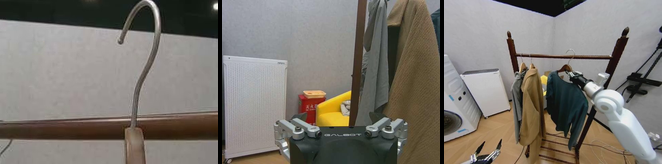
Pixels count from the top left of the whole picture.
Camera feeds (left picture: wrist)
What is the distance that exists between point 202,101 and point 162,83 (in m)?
0.282

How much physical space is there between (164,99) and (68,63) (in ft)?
2.118

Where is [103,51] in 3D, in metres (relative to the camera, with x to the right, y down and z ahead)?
(-0.034, -0.189, 2.004)

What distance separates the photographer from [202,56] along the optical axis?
2050 mm

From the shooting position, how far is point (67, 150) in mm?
1843

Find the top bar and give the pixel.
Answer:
(185, 124)

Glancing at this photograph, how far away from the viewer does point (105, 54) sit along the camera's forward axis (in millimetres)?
2002

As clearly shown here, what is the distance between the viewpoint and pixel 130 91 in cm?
195.4

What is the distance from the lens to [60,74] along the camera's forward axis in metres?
1.950

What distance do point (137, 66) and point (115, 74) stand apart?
147 mm

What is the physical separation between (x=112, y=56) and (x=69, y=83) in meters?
0.322

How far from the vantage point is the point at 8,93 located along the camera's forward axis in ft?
6.219

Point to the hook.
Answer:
[157, 34]

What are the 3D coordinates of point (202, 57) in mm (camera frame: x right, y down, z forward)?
(613, -161, 2049)

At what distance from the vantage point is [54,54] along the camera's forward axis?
6.480 feet

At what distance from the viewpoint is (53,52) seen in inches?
77.84
